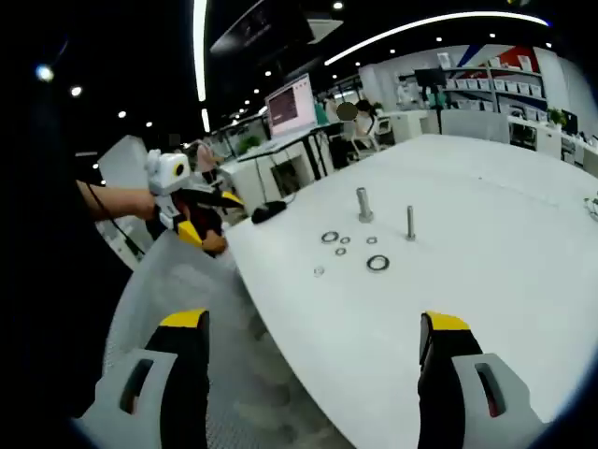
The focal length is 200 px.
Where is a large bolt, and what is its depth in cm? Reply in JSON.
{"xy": [363, 205], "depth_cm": 36.5}
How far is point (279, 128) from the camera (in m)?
0.901
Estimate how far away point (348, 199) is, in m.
0.490
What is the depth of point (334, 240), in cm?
36.3
